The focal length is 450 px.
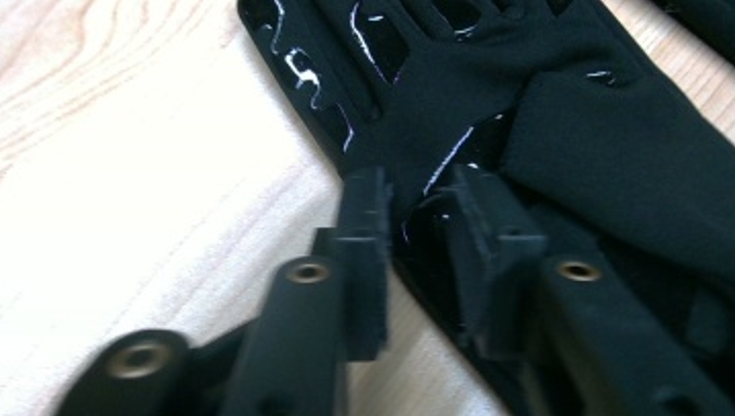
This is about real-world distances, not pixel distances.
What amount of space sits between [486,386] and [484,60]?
0.08 meters

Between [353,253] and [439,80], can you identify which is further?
[439,80]

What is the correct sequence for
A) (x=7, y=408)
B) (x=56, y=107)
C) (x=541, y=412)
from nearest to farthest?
(x=541, y=412) < (x=7, y=408) < (x=56, y=107)

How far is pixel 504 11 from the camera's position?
4.97 inches

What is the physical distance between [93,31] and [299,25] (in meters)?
0.06

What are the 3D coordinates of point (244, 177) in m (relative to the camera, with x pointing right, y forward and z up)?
(-0.031, 0.113, 0.008)

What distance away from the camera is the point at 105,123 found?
0.377 feet

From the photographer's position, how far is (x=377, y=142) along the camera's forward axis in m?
0.11

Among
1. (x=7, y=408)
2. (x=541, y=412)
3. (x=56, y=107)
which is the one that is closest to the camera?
(x=541, y=412)

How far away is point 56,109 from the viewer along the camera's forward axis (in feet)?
0.38

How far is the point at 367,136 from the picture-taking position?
0.350 ft

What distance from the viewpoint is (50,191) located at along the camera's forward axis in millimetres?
108

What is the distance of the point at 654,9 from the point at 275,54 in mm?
127

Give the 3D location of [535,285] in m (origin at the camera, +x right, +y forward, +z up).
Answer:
(0.028, 0.074, -0.013)

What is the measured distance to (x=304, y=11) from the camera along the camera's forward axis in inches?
4.61

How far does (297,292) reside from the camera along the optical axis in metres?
0.07

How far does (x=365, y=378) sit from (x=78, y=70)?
107mm

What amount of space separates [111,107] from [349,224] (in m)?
0.08

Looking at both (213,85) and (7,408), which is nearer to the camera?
(7,408)

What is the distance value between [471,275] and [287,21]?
0.08 m

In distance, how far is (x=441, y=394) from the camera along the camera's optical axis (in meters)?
0.10

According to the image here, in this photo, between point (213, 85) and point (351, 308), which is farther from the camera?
point (213, 85)

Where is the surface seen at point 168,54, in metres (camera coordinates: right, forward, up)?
(-0.053, 0.123, 0.041)
